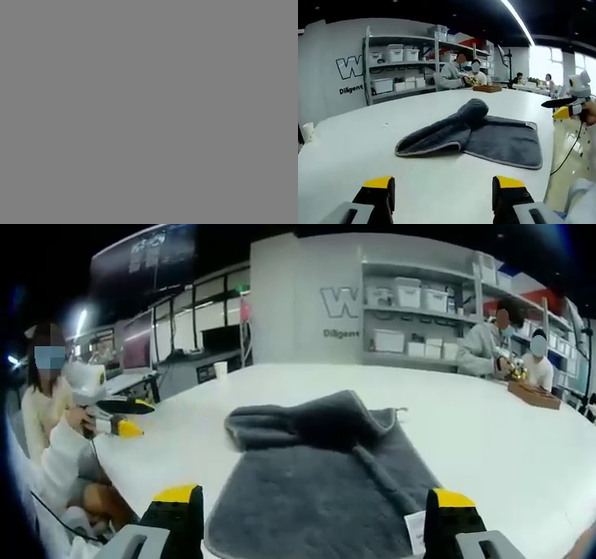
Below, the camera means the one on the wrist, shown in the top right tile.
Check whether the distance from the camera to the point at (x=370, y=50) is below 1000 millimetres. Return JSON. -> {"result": false}
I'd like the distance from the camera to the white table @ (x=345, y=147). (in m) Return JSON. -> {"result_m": 0.312}
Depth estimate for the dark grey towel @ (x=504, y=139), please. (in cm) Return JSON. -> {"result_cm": 33.5}
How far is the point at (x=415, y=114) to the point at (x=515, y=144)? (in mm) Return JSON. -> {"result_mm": 492}
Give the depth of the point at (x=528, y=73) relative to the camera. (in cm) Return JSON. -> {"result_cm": 484.9}
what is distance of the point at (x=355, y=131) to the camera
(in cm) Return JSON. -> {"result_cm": 44.2}
